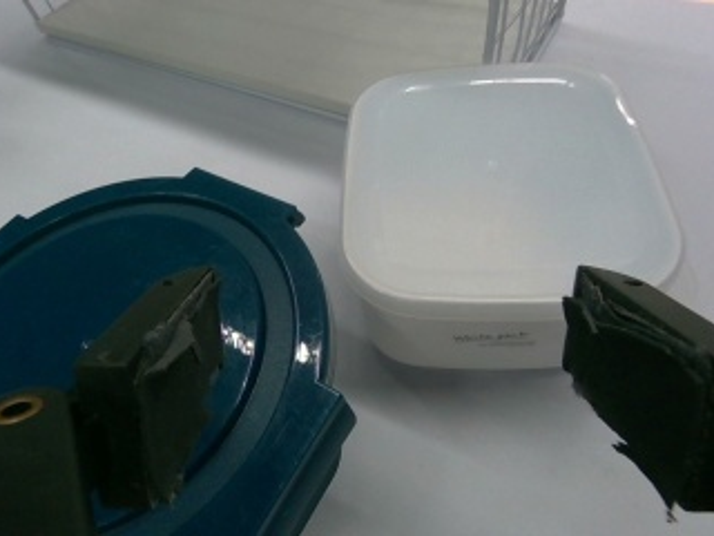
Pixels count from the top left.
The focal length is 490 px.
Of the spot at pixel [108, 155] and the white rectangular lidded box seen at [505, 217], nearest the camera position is the white rectangular lidded box seen at [505, 217].
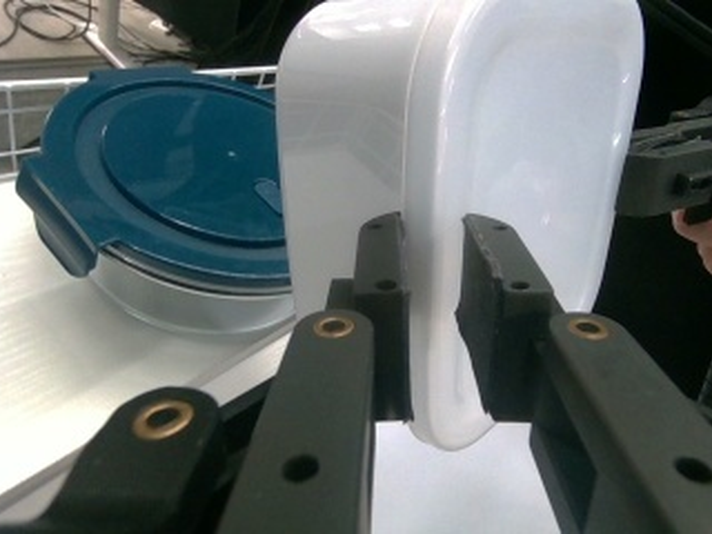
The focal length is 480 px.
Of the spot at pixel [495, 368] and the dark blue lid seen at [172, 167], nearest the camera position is the spot at pixel [495, 368].
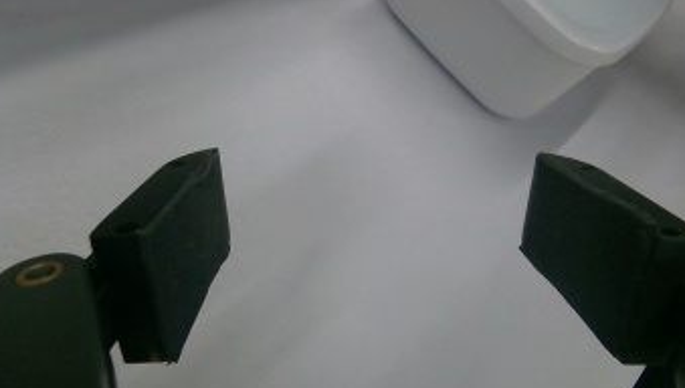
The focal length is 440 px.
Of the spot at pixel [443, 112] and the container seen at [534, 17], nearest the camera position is the container seen at [534, 17].
